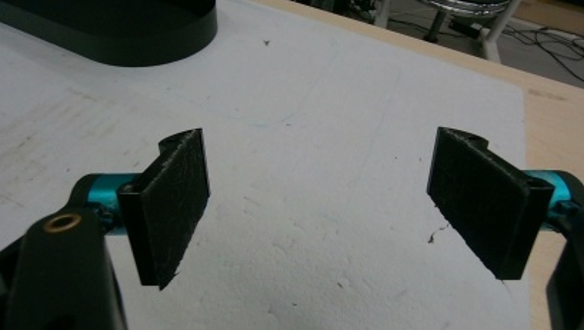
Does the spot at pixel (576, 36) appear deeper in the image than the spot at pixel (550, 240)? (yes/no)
Yes
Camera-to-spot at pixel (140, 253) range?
74 millimetres
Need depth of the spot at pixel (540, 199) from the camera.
71 millimetres
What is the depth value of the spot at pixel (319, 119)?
266 millimetres
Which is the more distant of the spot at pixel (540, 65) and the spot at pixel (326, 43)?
The spot at pixel (540, 65)
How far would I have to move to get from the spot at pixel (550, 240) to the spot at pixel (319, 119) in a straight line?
185 millimetres
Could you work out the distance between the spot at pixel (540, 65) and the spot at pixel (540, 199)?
1991 millimetres
